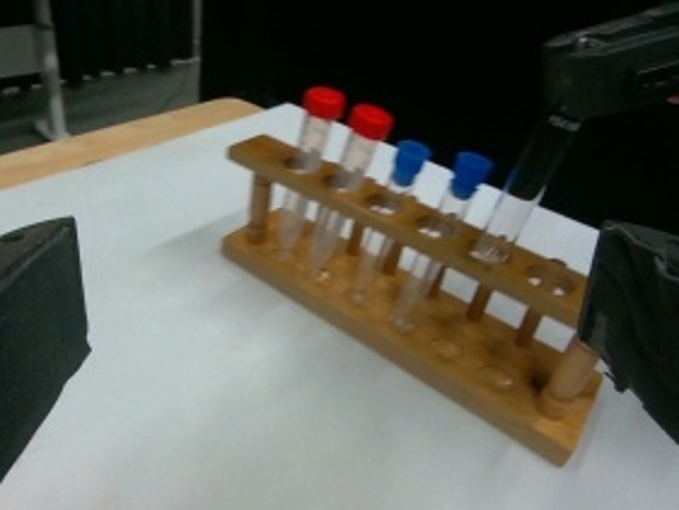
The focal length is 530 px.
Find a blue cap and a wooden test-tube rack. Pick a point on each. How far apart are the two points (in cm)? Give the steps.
Blue cap: pixel (472, 165), depth ≈ 25.4 cm
Wooden test-tube rack: pixel (525, 383), depth ≈ 28.6 cm
Difference across the image ≈ 12.3 cm
Depth difference = 28.6 − 25.4 = 3.2 cm
Straight-line distance = √(difference across the image² + depth difference²) = √(12.3² + 3.2²) = 12.7 cm
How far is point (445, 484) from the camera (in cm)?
24.6
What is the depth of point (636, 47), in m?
0.180
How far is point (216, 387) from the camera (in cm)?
27.9
